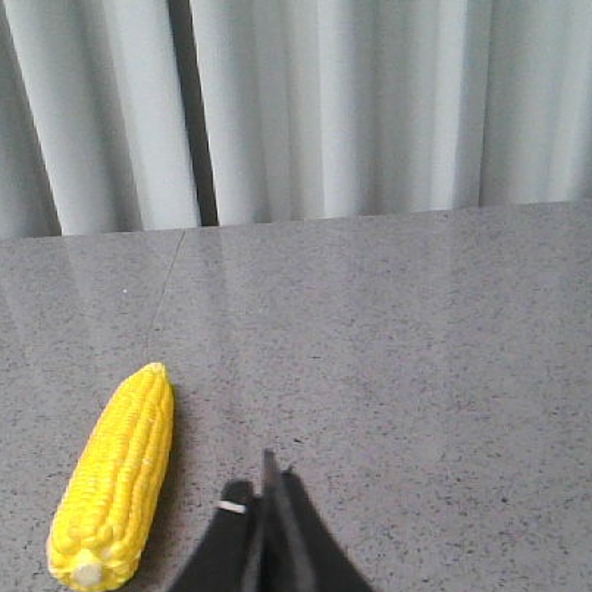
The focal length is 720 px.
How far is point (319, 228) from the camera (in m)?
0.741
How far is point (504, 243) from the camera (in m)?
0.672
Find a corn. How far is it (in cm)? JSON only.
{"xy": [102, 522], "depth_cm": 35.0}
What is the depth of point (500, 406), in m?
0.470
